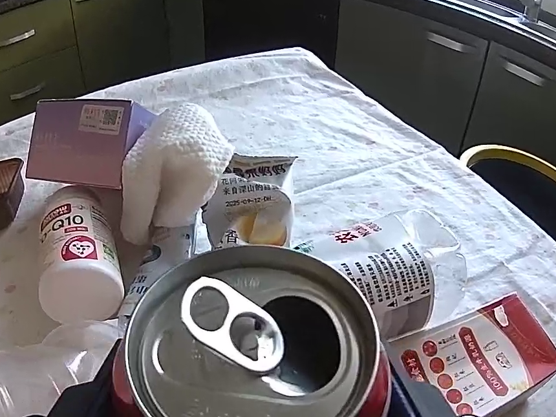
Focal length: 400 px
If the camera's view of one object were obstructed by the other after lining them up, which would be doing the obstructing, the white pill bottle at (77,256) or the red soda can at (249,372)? the red soda can
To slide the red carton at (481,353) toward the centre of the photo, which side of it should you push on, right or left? right
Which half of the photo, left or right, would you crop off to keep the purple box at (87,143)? right
